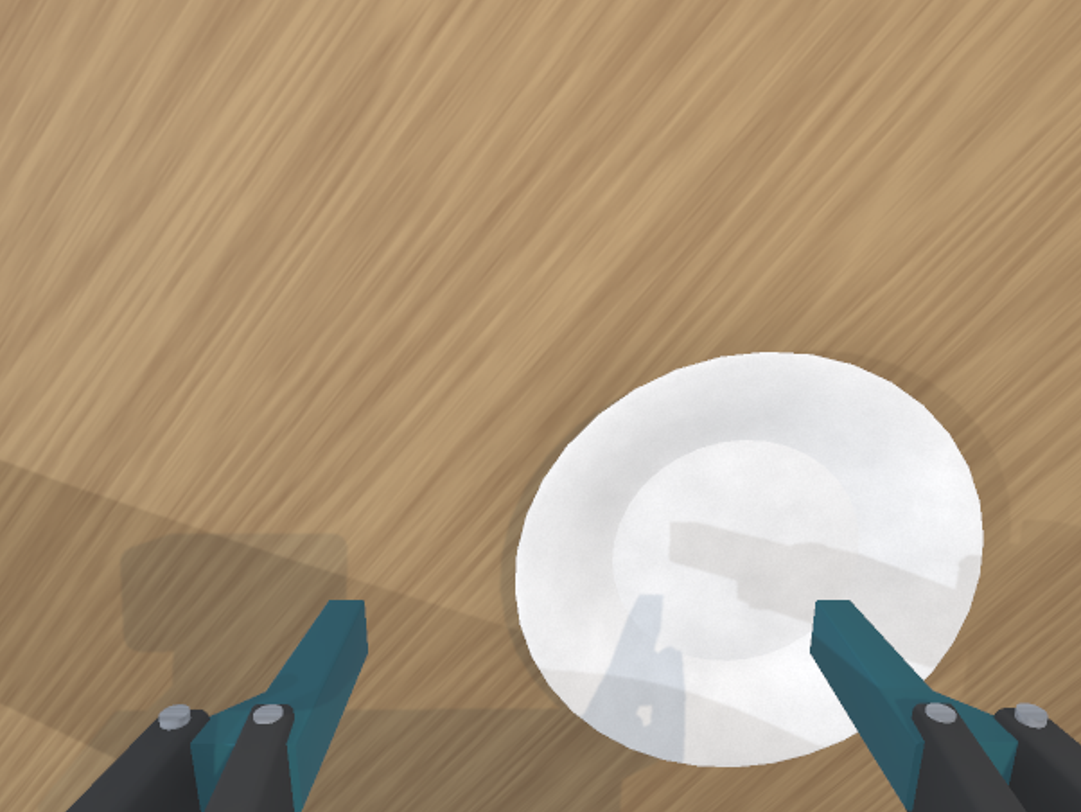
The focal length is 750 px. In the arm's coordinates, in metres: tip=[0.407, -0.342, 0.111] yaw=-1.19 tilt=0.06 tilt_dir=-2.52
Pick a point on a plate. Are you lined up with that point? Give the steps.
Plate: pixel (740, 554)
Where the gripper would land: (572, 475)
Error right in the image: about 0.065 m
Error up in the image: about -0.038 m
Image right, in the arm's axes = (cos(yaw), sin(yaw)) = (cos(-1.19), sin(-1.19)) = (0.372, -0.928)
Image up, in the arm's axes = (-sin(yaw), cos(yaw)) = (0.928, 0.372)
Move = error right * image right + error up * image up = 0.065 * (0.372, -0.928) + (-0.038) * (0.928, 0.372) = (-0.011, -0.074) m
Target = tip + move = (0.407, -0.342) + (-0.011, -0.074) = (0.396, -0.416) m
Distance to move = sqrt((-0.011)^2 + (-0.074)^2) = 0.075 m
Lined up (within 0.02 m)? 0.075 >= 0.02, so no
